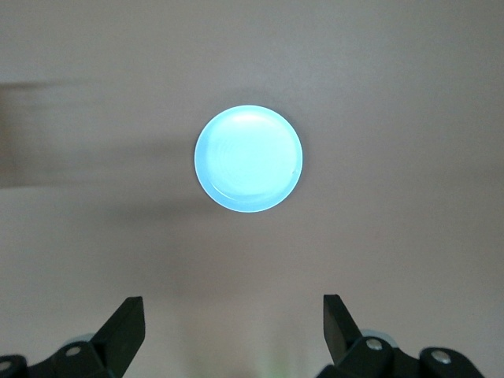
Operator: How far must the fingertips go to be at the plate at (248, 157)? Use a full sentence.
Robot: Distance from the claw tips to the plate at (248, 157) is estimated at 38.5 centimetres.
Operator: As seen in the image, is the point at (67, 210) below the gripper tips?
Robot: No.
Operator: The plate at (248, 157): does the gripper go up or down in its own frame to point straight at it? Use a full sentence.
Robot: To aim directly at the plate at (248, 157), the end effector must shift, in its own frame, up.
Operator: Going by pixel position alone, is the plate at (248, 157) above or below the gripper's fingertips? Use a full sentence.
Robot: The plate at (248, 157) appears above the gripper's fingertips in the 2D image.
